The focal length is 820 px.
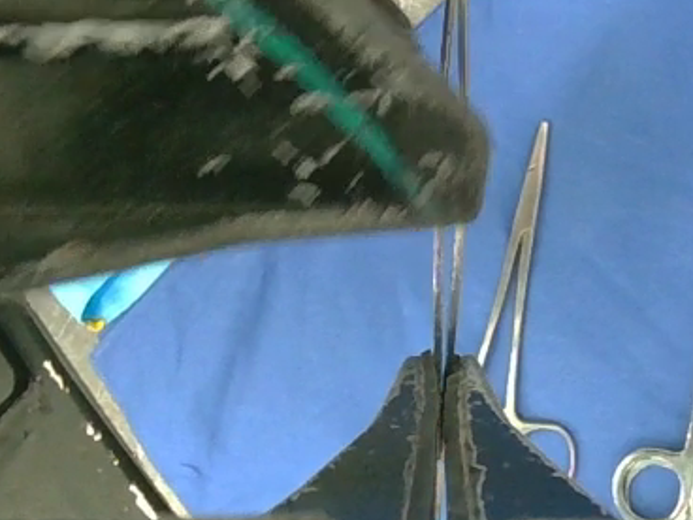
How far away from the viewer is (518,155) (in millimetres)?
306

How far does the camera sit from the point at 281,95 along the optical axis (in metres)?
0.09

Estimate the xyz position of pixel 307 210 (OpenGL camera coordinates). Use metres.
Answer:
(-0.004, 0.006, -0.093)

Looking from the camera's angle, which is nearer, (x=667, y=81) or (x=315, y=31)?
(x=315, y=31)

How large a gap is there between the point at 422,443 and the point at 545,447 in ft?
0.67

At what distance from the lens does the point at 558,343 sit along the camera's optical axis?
0.29m

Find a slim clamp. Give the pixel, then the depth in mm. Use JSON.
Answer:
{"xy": [515, 268], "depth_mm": 301}

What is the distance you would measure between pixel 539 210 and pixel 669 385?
0.261 feet

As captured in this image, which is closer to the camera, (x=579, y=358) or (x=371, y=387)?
(x=579, y=358)

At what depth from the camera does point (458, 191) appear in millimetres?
98

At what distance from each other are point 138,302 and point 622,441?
202 millimetres

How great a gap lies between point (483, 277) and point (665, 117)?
0.294ft

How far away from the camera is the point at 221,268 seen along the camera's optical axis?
33.9 centimetres

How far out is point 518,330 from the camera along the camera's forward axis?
0.972 ft

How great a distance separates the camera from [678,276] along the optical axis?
27.9cm

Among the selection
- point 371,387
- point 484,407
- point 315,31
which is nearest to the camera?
point 315,31

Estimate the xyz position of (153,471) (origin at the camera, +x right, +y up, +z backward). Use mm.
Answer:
(-78, -88, -347)

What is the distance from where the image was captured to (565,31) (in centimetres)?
30.5
